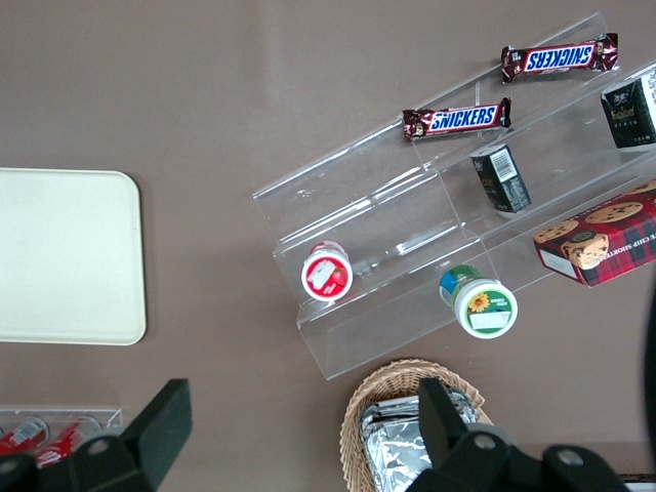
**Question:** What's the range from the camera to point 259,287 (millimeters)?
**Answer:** Approximately 587 mm.

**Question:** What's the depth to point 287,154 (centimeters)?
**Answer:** Approximately 54.9 cm.

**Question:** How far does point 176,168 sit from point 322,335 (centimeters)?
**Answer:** Approximately 30.3 cm.

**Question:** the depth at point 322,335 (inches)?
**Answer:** Approximately 21.8 in.

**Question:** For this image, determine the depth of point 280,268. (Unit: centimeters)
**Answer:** Approximately 57.4 cm.

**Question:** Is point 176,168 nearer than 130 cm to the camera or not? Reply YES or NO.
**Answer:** YES.

